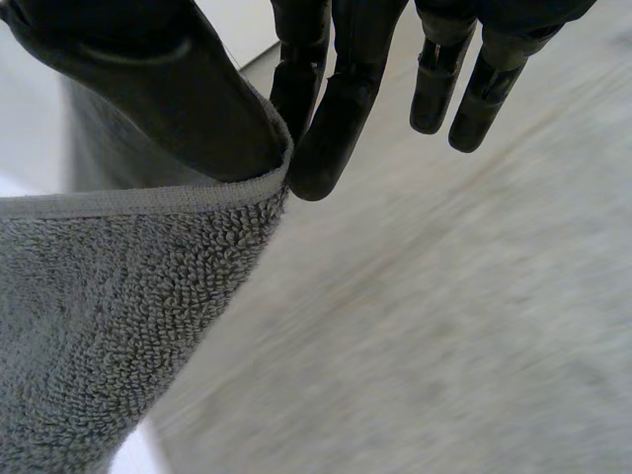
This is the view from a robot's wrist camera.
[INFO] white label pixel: white label not visible
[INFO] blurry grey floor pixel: (444,326)
